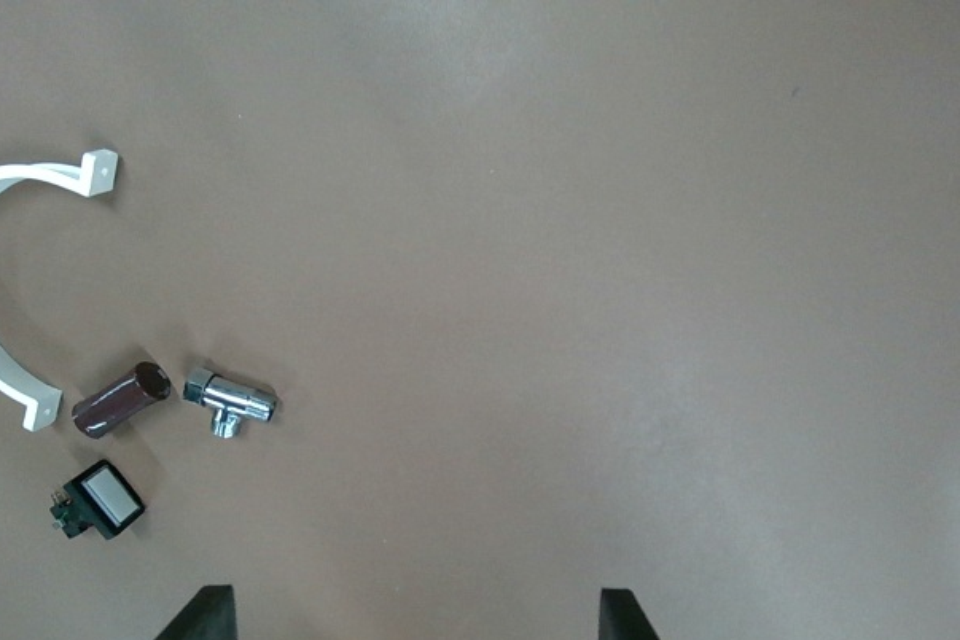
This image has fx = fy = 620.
- Which one, up or down in the camera frame, makes the tool point straight at the short brown tube at (144, 386)?
- up
- What's the left-right separation from the fingertips to the curved white clip at (91, 179)?
- left 20.7 cm
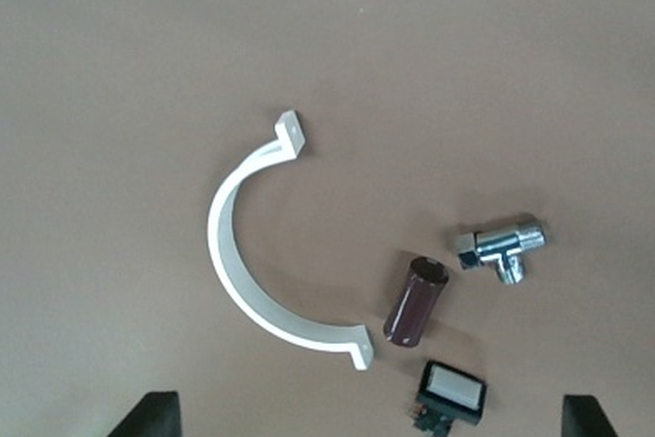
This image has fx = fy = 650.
- What's the left-right separation from the fingertips to the curved white clip at (260, 307)?
- left 10.5 cm
